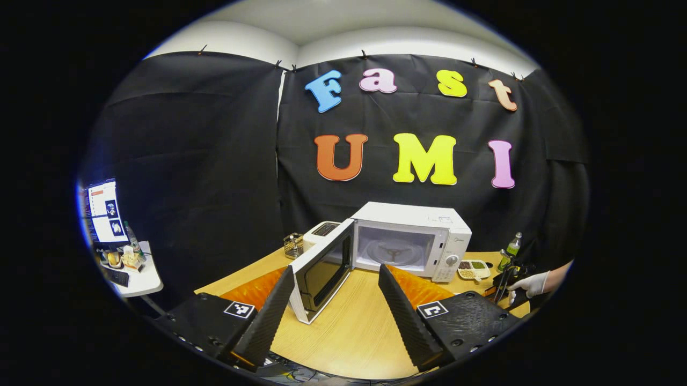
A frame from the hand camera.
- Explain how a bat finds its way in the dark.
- Many bats use echolocation, making high-pitched calls and listening for the echoes.
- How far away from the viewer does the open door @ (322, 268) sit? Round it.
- 36 cm
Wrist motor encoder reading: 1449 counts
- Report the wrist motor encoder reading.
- 1449 counts
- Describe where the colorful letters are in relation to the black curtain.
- The colorful letters are on the front of the black curtain.
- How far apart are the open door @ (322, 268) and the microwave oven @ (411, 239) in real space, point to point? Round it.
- 40 cm
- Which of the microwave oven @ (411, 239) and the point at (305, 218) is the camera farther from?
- the point at (305, 218)
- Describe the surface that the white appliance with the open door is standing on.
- It is standing on a light wooden tabletop.
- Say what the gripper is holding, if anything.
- Nothing
